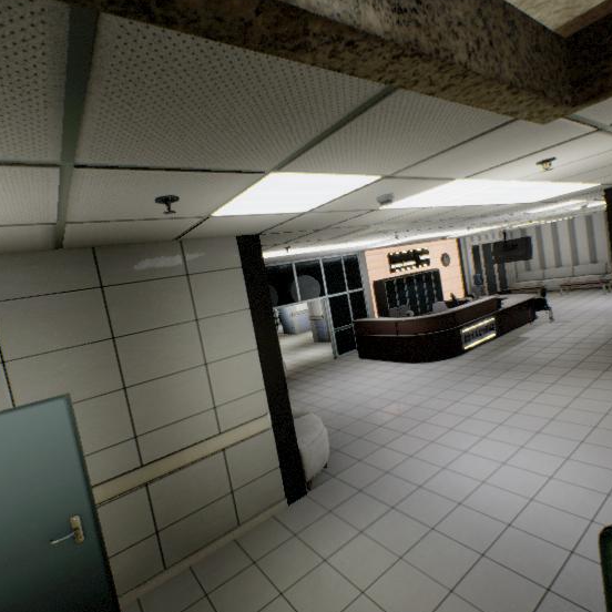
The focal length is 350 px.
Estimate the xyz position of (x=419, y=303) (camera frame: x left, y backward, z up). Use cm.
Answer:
(-417, -1325, 9)

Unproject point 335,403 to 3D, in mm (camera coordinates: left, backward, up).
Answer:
(-604, -7502, -2055)

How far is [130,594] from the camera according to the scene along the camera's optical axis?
323cm

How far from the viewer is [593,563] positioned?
291 cm

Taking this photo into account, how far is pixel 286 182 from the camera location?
2.29m

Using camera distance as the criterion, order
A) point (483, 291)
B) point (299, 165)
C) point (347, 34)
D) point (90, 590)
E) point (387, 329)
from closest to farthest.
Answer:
point (347, 34) < point (299, 165) < point (90, 590) < point (387, 329) < point (483, 291)

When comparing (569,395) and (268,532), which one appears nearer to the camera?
(268,532)

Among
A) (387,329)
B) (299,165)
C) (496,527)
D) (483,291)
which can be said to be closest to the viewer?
(299,165)

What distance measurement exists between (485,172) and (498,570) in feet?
11.0

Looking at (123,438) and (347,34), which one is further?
(123,438)

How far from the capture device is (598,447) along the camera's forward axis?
4457mm

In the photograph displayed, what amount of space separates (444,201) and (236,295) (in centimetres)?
272

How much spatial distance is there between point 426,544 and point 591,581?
48.0 inches

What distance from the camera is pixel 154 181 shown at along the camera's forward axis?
5.97 feet

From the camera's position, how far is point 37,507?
2.72 metres

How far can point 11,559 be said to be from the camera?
263 cm

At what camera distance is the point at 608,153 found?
10.8 feet

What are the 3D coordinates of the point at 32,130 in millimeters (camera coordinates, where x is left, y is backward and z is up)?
(900, -1144, 576)

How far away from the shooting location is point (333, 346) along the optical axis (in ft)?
37.4

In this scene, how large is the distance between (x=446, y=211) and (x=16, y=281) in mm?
5250

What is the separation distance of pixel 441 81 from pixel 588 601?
3596 millimetres

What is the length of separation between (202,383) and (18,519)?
1.77 m

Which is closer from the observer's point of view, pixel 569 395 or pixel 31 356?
pixel 31 356
